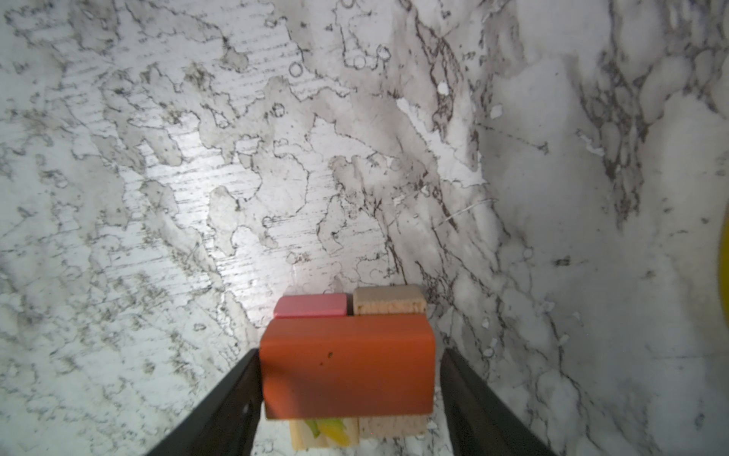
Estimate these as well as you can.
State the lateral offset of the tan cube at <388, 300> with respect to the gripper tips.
Right: 1.5 centimetres.
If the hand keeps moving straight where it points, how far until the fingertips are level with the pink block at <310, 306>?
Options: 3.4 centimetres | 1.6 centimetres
1.6 centimetres
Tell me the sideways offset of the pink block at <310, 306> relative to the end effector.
Left: 1.7 centimetres.
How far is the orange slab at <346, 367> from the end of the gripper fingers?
0.8 centimetres.
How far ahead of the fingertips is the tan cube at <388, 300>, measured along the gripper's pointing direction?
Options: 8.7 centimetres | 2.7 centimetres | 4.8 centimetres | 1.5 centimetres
1.5 centimetres
